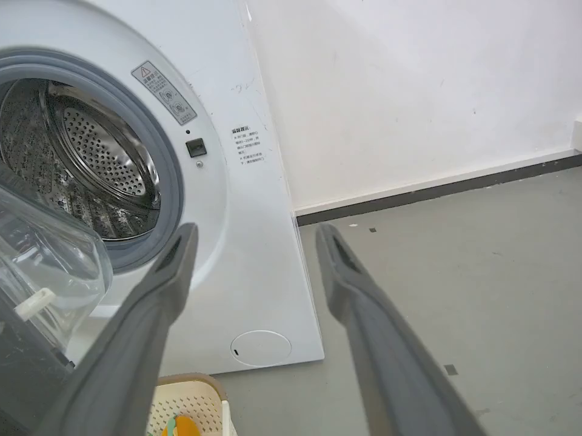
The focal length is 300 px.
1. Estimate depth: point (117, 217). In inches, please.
Estimated at 29.9 in.
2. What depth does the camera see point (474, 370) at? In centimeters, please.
55.7 cm or so.
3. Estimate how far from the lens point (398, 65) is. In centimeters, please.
The depth is 80.5 cm.
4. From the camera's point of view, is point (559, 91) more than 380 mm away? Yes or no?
yes
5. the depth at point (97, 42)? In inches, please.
Its depth is about 11.8 in.
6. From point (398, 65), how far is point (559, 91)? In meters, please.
Best guess: 0.477 m.
